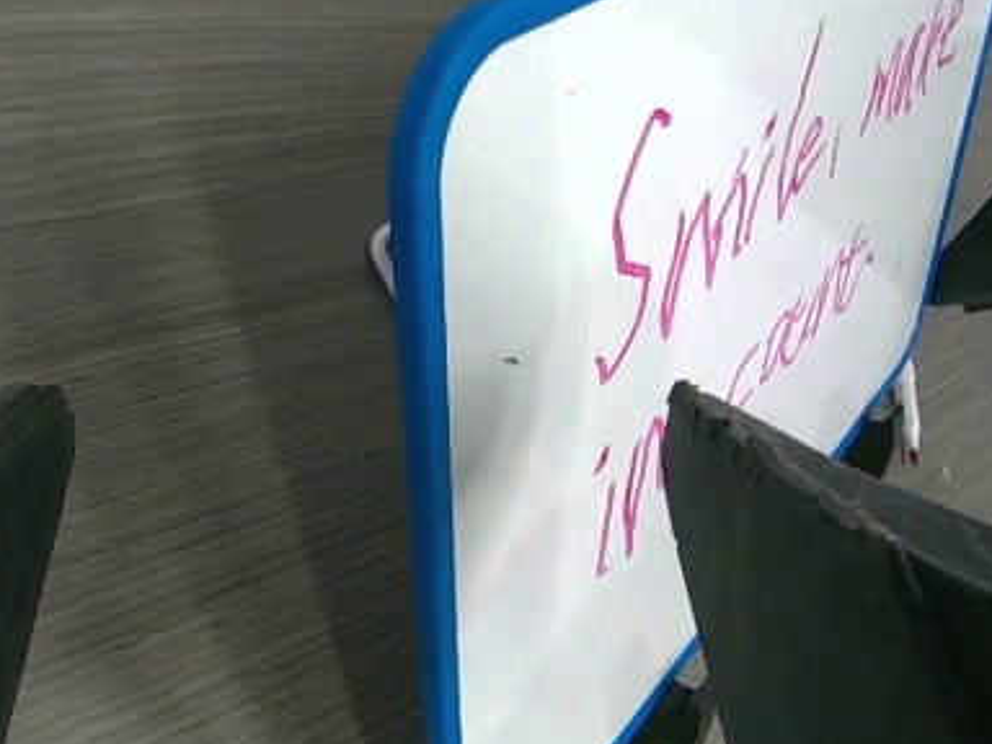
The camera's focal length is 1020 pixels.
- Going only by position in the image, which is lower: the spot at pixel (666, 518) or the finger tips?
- The spot at pixel (666, 518).
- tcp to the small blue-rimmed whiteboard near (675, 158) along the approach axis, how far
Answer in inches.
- 2.3 in.
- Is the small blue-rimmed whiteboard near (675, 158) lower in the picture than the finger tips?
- No.
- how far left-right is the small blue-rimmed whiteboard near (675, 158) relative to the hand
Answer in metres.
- 0.058 m right.
